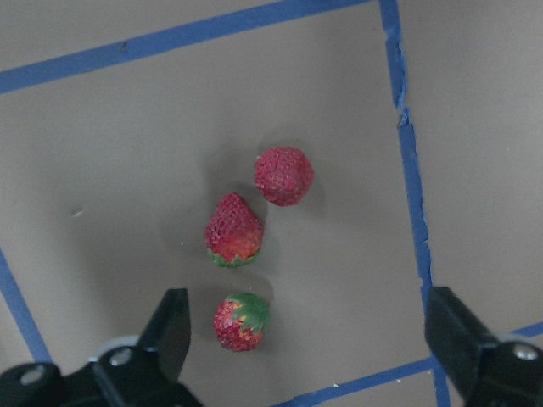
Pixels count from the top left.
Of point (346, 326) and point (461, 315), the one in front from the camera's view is point (461, 315).
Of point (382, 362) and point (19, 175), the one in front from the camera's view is point (19, 175).
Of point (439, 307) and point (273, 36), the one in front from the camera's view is point (439, 307).
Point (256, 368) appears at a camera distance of 252 mm.
